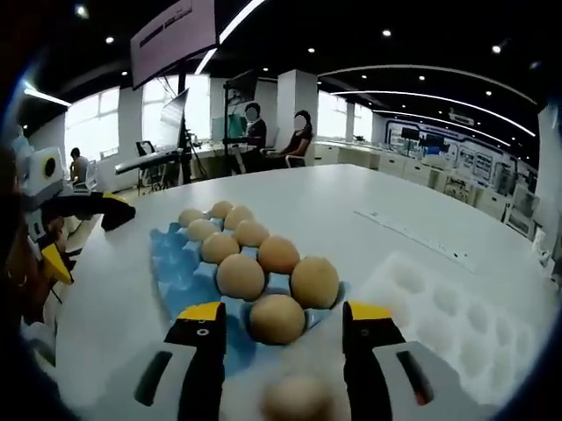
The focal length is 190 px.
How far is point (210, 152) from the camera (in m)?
1.876
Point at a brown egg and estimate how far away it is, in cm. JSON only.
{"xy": [241, 278], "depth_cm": 13.7}
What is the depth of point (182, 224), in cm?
23.8
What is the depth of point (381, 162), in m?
2.383
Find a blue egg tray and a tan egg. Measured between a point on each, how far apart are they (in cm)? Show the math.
Blue egg tray: pixel (184, 276), depth: about 16.1 cm
Tan egg: pixel (314, 280), depth: about 14.1 cm
Offset in the image plane: about 12.5 cm
Depth offset = 16.1 - 14.1 = 2.0 cm
Straight-line distance = sqrt(offset in the image plane^2 + depth offset^2) = sqrt(12.5^2 + 2.0^2) = 12.7 cm
